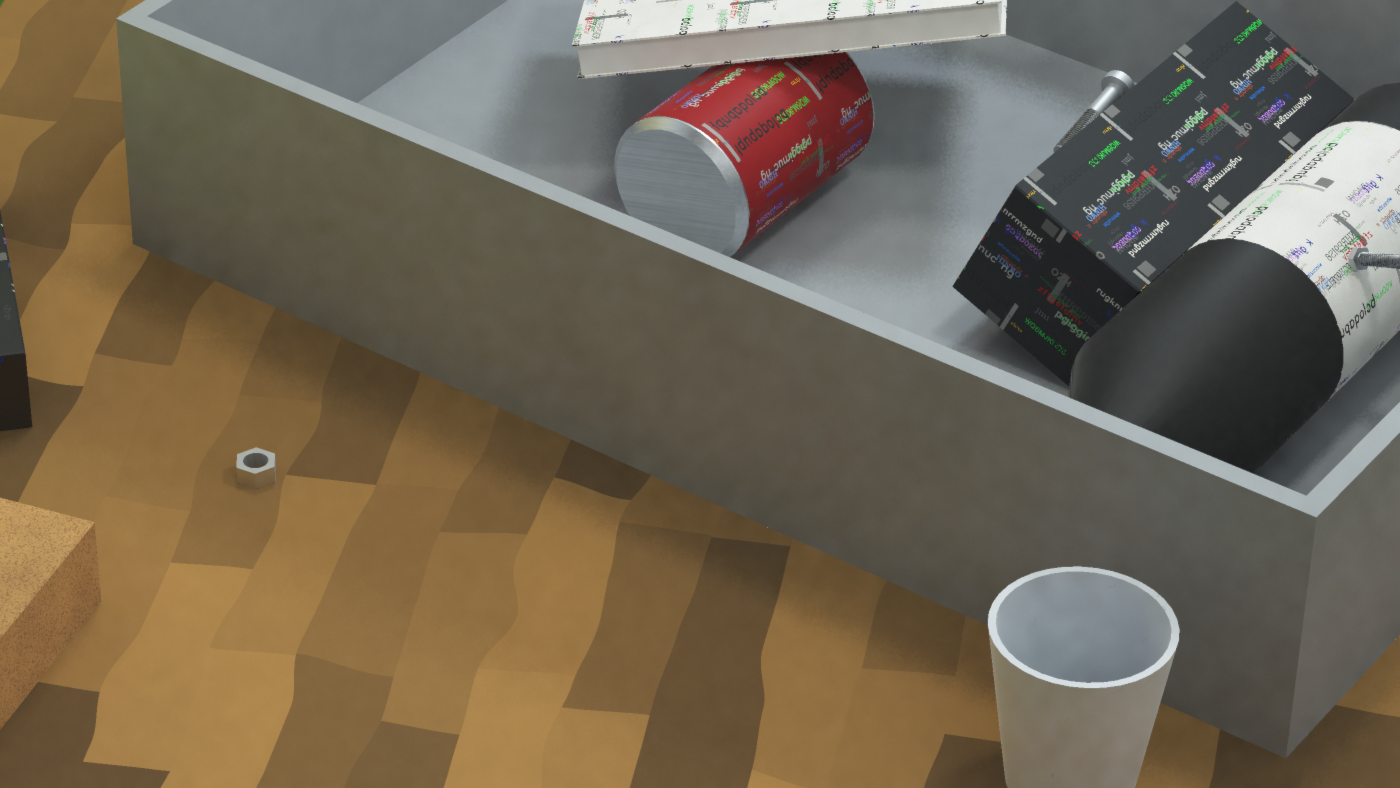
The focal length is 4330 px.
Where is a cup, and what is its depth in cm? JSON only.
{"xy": [1078, 676], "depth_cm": 169.4}
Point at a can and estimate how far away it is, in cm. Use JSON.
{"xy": [743, 146], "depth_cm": 192.8}
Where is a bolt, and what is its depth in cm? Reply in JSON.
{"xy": [1110, 96], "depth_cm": 193.3}
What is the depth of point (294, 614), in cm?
176.4
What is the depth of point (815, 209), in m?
2.004
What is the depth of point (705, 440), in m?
1.813
